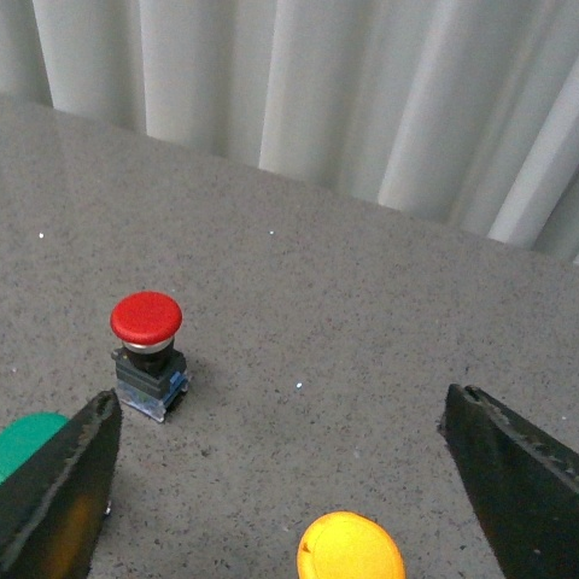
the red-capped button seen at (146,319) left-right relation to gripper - Left
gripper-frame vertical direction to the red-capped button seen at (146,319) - Down
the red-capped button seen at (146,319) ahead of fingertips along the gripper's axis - 0.139 metres
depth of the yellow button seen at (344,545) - 0.175 metres
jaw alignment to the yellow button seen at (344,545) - Right by 0.035 metres; down by 0.098 metres
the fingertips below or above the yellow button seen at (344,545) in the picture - Above
